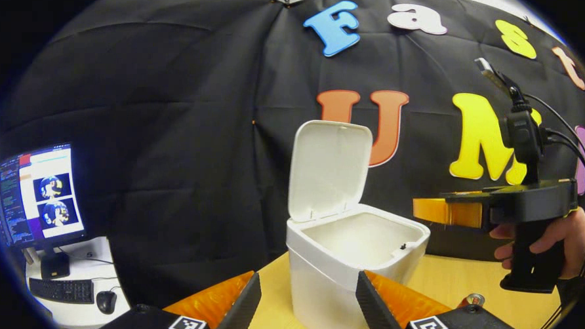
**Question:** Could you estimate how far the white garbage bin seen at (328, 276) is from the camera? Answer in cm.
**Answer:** approximately 24.1cm

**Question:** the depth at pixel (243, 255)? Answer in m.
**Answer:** approximately 0.871m

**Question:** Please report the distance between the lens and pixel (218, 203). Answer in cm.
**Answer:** approximately 80.0cm

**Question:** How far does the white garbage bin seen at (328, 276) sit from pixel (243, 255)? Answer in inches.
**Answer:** approximately 29.7in

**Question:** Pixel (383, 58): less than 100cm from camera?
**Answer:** yes

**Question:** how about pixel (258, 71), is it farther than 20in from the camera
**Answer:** yes

